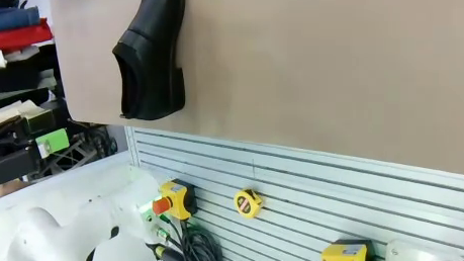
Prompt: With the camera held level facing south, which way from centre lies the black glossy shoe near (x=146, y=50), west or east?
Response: East.

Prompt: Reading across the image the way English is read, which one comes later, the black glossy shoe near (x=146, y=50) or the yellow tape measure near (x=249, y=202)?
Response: The yellow tape measure.

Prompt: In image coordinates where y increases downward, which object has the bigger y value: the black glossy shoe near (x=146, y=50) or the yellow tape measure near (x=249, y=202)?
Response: The yellow tape measure.

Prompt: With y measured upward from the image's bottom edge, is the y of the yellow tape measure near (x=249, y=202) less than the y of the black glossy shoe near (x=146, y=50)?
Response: Yes.

